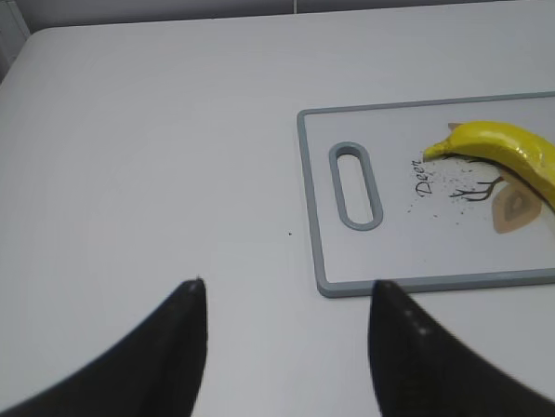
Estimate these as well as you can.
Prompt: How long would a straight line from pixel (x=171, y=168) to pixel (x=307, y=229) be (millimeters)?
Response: About 165 mm.

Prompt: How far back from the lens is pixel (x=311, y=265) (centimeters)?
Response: About 40.0 cm.

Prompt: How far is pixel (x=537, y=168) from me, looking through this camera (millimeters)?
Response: About 416 mm.

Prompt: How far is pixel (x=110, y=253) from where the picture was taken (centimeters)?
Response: About 42.1 cm.

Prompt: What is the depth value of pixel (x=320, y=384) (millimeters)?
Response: About 337 mm.

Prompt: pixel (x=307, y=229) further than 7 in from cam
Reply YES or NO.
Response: YES.

